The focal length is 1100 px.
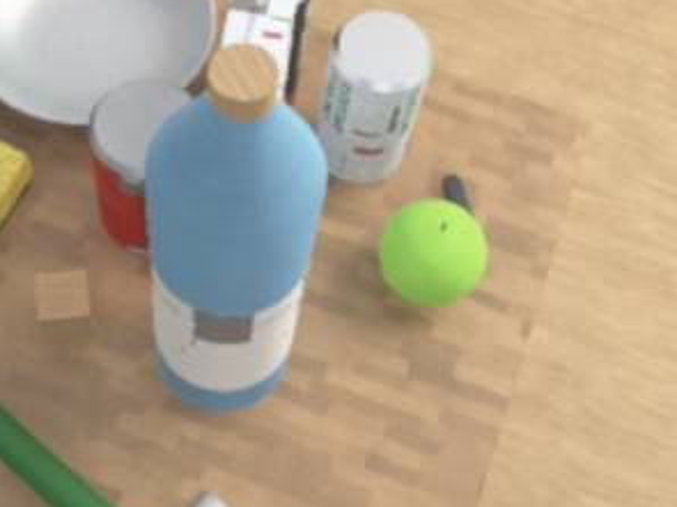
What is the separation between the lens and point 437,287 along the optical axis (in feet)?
2.38

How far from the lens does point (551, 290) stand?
1545 millimetres

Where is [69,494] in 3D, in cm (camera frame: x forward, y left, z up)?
(65.5, 16.2, -14.5)

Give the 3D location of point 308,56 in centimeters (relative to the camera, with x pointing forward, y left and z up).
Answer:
(85.5, 2.4, 15.2)

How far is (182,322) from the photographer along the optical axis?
1.981ft

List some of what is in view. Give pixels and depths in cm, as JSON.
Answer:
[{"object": "bowl", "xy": [83, 17], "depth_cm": 84.1}, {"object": "can", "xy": [372, 95], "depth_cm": 70.6}, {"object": "hammer", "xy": [40, 471], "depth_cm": 65.9}]

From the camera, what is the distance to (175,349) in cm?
64.9

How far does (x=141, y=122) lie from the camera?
68.0cm

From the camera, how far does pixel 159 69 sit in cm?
82.4

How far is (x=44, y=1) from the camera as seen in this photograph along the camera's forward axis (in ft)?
2.76

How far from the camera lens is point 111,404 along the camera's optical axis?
709 mm
